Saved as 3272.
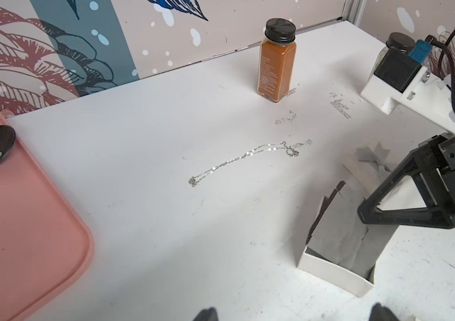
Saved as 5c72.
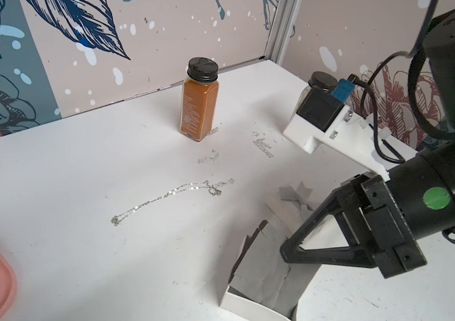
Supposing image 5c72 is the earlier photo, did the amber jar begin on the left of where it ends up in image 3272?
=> yes
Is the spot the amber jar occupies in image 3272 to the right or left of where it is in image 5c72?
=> right
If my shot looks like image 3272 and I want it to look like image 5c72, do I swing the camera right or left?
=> right
